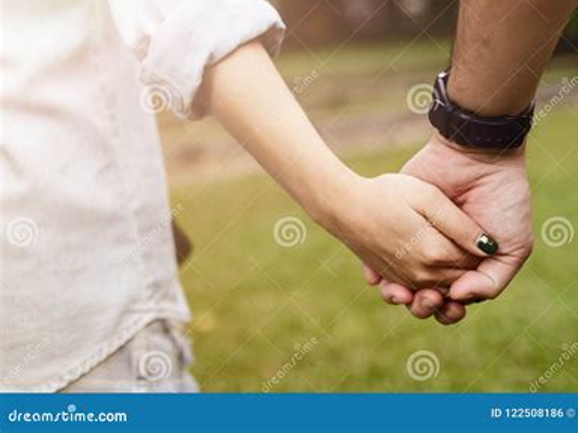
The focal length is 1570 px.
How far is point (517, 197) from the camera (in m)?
1.12
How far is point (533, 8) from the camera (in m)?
1.01
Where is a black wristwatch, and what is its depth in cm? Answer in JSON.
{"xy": [476, 124], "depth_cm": 109.7}
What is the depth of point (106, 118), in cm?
91.0
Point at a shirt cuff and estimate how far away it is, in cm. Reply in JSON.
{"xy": [205, 38], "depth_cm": 91.0}
